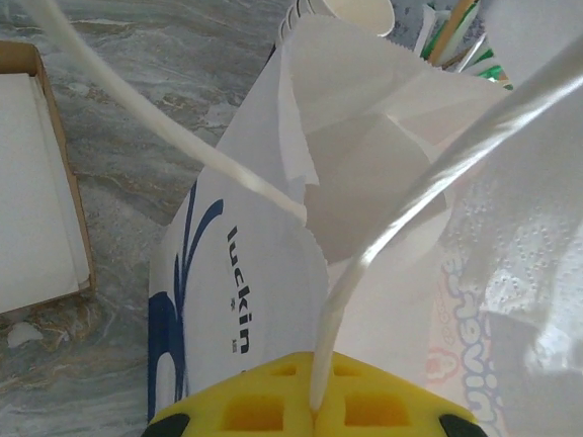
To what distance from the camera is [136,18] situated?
1.511 ft

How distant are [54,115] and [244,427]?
348 millimetres

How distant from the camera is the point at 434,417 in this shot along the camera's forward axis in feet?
0.197

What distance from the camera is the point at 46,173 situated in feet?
1.081

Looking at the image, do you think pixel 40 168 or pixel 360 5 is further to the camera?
pixel 360 5

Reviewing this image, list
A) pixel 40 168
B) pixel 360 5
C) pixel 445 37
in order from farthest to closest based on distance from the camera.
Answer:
pixel 445 37 > pixel 360 5 > pixel 40 168

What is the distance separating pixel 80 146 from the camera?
37.9 cm

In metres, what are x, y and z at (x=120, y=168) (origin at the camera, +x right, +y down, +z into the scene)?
(-0.164, -0.048, 0.389)

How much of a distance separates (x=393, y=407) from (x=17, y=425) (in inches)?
12.90

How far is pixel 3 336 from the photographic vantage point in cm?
30.2

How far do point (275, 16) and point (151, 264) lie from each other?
15.91 inches

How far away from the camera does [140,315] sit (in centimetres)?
34.9

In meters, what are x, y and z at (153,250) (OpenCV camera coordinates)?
(-0.129, 0.030, 0.375)

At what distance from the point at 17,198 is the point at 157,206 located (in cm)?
11.3

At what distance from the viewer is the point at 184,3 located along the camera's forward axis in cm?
50.2

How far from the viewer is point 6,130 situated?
327mm

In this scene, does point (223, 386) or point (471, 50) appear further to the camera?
point (471, 50)
